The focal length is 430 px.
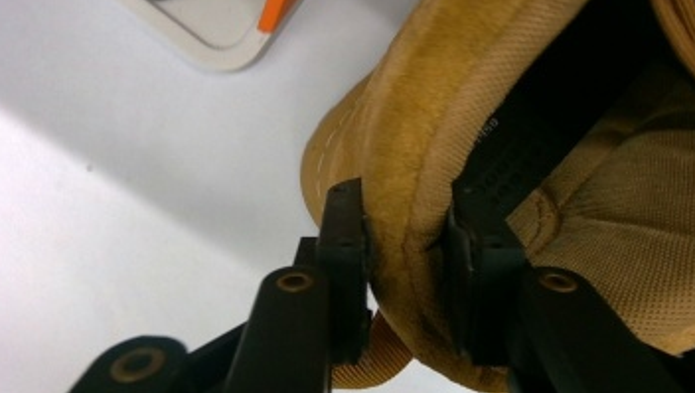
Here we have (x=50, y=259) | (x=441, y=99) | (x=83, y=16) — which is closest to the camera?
(x=441, y=99)

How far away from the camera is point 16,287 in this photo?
0.230m

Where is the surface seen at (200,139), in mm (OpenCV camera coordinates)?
(-73, -29, 216)

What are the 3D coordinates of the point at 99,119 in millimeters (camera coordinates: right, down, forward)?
(-120, -38, 212)

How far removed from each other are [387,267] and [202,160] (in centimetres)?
15.7

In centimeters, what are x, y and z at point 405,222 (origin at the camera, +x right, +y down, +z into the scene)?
(1.2, 0.5, 8.5)

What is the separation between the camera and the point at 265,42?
7.76 inches

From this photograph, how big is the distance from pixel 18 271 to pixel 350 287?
9.03 inches

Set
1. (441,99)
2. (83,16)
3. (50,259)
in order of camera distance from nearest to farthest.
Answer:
(441,99) → (83,16) → (50,259)

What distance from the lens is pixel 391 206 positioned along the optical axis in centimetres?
8.4

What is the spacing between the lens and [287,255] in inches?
9.12

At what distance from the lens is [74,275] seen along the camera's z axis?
0.230m

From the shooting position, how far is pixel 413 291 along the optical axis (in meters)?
0.089

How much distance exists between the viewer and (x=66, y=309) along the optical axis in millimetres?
234

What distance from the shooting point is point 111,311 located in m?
0.235

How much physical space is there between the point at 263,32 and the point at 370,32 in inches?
2.02

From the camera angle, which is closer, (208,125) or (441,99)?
(441,99)

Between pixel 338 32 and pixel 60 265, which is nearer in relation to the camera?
pixel 338 32

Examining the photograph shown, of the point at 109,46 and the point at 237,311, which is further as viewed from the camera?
the point at 237,311

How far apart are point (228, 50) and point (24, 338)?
189 mm

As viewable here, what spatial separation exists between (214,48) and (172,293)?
129 millimetres

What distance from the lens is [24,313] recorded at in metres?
0.233

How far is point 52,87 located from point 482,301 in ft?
0.730
